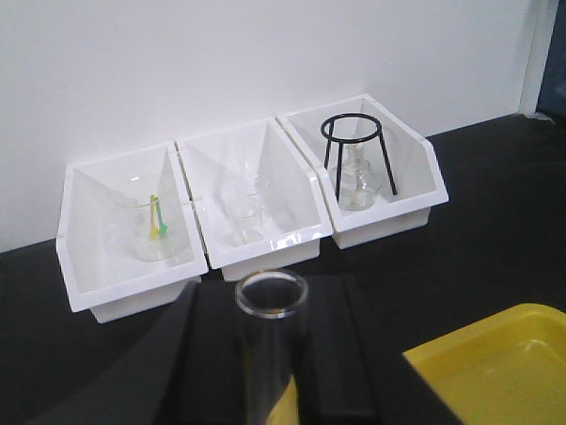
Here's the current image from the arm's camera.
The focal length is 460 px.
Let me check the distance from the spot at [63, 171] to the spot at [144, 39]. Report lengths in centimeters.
My estimate is 22.5 centimeters.

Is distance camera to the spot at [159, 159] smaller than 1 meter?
Yes.

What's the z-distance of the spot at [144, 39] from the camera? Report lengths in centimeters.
Depth: 59.6 centimeters.

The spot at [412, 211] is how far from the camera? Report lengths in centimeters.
Around 59.3 centimeters.

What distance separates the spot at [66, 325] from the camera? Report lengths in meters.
0.569 meters from the camera.

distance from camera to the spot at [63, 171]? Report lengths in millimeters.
659 millimeters from the camera.

